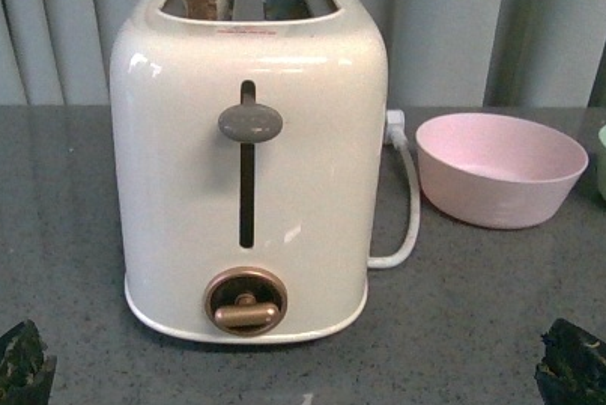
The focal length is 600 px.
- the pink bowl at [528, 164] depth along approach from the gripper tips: 0.343 m
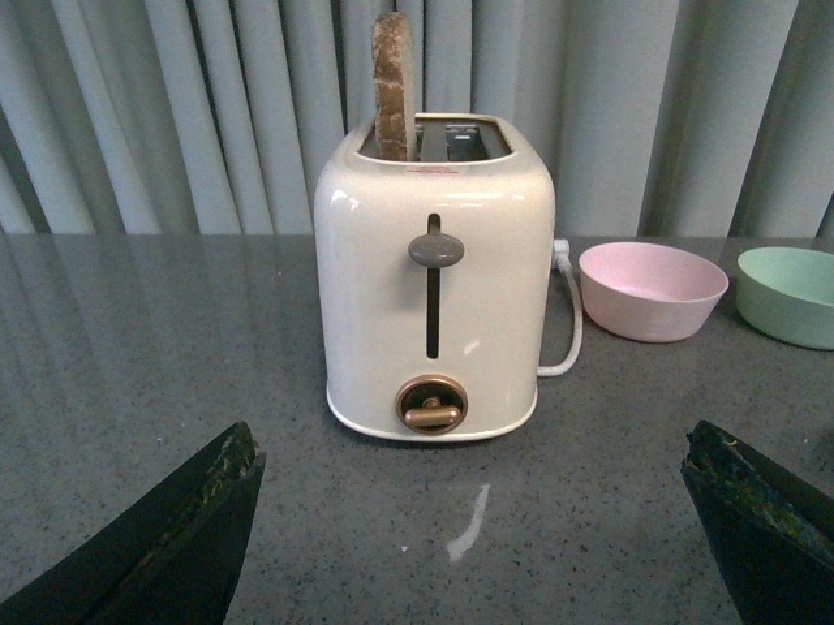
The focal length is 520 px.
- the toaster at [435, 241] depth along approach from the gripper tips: 0.130 m
